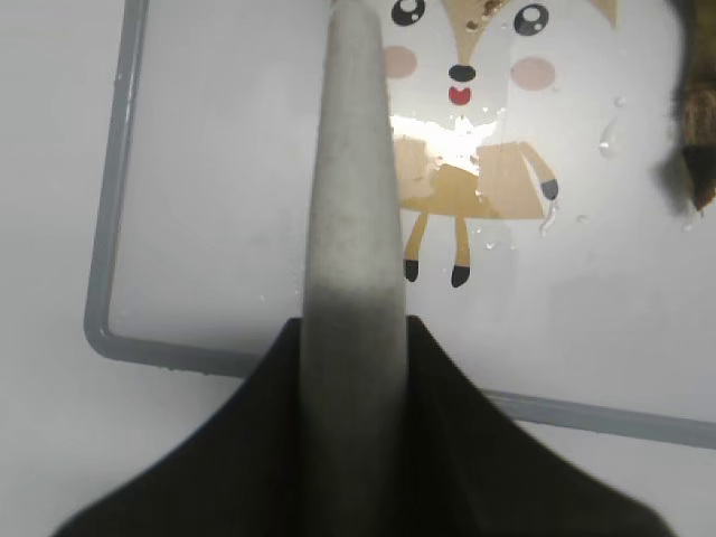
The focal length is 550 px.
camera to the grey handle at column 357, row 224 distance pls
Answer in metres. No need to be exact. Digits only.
0.10
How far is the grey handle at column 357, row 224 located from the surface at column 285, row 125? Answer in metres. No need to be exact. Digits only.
0.09
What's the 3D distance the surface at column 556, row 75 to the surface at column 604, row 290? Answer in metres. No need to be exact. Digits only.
0.07
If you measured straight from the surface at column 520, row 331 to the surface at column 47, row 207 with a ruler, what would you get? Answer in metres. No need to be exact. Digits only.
0.17
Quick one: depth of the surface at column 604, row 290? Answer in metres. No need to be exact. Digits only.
0.17
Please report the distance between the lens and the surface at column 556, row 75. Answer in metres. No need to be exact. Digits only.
0.17
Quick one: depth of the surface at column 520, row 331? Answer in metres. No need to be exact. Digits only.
0.17
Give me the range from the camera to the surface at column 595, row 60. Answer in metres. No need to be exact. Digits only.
0.17
